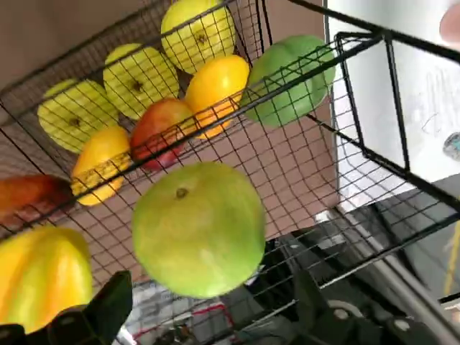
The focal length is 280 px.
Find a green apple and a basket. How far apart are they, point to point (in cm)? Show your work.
Green apple: pixel (142, 78), depth ≈ 39.4 cm
Basket: pixel (309, 167), depth ≈ 64.4 cm
Difference in the image plane ≈ 32.9 cm
Depth difference = 64.4 - 39.4 = 25.0 cm
Distance = √(difference in the image plane² + depth difference²) = √(32.9² + 25.0²) = 41.3 cm
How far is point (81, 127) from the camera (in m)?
0.41
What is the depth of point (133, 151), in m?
0.25
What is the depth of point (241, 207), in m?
0.18
